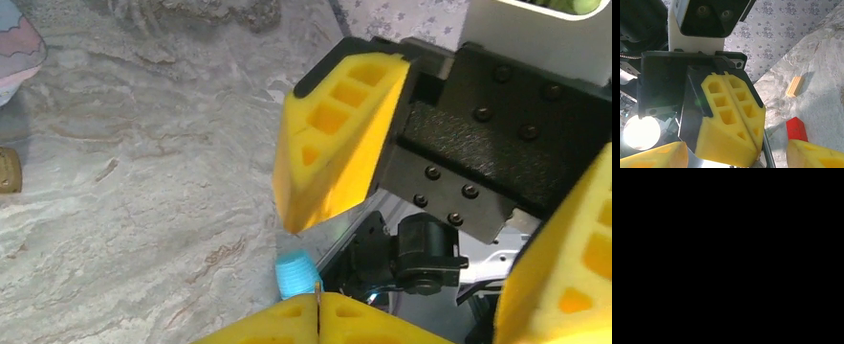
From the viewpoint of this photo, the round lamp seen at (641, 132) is 59 cm away.
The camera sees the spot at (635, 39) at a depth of 18 cm.
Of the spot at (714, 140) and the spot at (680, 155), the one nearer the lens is the spot at (680, 155).
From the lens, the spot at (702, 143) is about 11 cm away.
